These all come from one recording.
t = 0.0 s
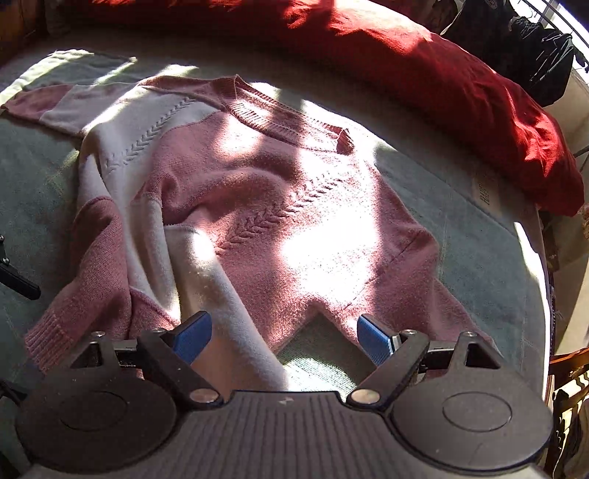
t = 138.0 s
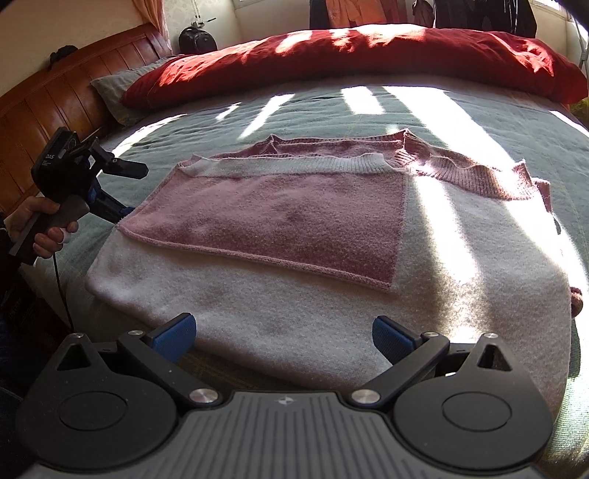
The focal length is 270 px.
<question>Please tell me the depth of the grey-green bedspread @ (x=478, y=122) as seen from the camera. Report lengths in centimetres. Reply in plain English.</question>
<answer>I'd estimate 33.3 cm.</answer>
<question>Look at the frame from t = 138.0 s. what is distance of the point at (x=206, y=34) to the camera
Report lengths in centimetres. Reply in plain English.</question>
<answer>It's about 152.3 cm away.</answer>
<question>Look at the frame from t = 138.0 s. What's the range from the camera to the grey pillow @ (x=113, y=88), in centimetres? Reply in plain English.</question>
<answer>99.3 cm from the camera.</answer>
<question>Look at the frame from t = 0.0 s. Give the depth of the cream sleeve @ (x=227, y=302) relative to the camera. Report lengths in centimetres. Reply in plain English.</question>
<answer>Close to 17.9 cm.</answer>
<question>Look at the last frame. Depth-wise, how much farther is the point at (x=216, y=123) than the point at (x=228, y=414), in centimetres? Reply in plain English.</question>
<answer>The point at (x=216, y=123) is farther by 53.9 cm.</answer>
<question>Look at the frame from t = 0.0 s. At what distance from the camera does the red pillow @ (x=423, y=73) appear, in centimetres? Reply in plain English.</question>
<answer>38.5 cm or so.</answer>
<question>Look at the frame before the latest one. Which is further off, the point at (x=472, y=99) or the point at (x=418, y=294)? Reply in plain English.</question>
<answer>The point at (x=472, y=99) is deeper.</answer>
